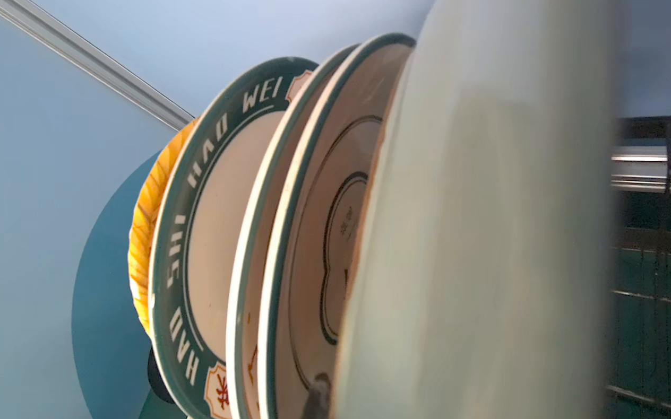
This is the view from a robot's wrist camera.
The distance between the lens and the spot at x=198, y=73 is 544 millimetres.
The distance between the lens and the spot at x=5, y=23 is 523 millimetres.
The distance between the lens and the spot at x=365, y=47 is 146 millimetres.
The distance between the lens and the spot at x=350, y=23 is 336 millimetres.
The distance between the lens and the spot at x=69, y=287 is 631 millimetres.
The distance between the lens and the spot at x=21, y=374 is 599 millimetres.
